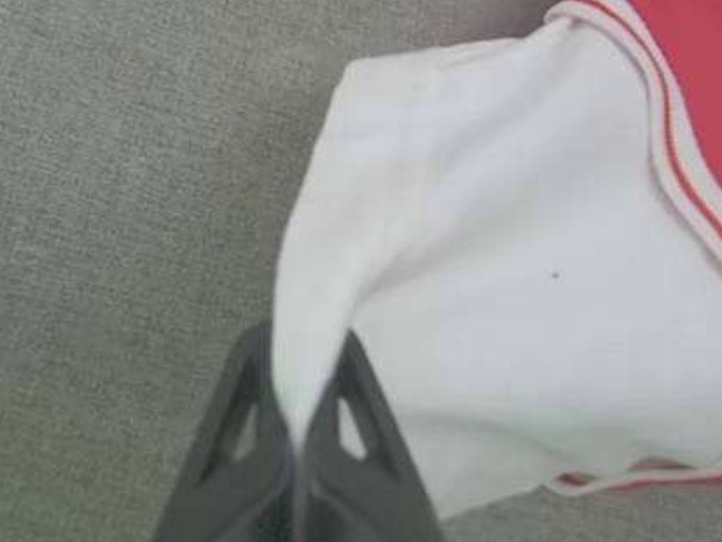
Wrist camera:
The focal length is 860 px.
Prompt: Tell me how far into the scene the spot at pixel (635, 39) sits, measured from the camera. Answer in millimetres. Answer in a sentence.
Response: The z-distance from the camera to the spot at pixel (635, 39) is 184 mm.

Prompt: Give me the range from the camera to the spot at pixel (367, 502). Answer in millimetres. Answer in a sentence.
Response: From the lens, the spot at pixel (367, 502) is about 74 mm away.

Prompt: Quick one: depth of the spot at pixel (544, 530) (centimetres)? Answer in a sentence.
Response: The range from the camera to the spot at pixel (544, 530) is 20.5 cm.

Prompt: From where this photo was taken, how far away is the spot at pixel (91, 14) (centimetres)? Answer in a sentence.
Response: The distance between the lens and the spot at pixel (91, 14) is 20.2 cm.

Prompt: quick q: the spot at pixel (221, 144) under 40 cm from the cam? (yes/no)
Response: yes

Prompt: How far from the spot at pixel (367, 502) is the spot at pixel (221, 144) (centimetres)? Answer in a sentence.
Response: Measured point to point, the spot at pixel (221, 144) and the spot at pixel (367, 502) are 14.2 cm apart.

